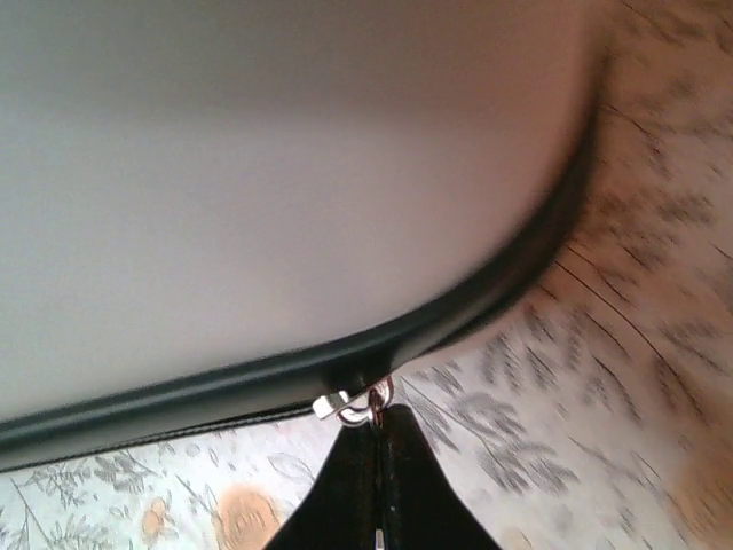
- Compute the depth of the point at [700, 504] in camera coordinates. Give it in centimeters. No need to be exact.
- 14 cm
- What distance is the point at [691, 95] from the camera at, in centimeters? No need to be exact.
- 17 cm
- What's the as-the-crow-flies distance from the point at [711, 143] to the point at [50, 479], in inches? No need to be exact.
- 13 in
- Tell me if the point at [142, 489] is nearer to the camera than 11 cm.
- no
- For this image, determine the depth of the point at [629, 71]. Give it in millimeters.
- 186 mm
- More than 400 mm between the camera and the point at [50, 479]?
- no
